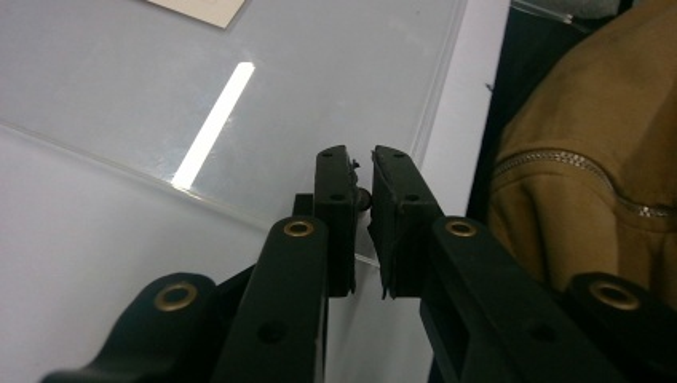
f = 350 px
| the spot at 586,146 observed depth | 17.6 cm |
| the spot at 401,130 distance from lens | 13.0 cm |
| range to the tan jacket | 17.0 cm |
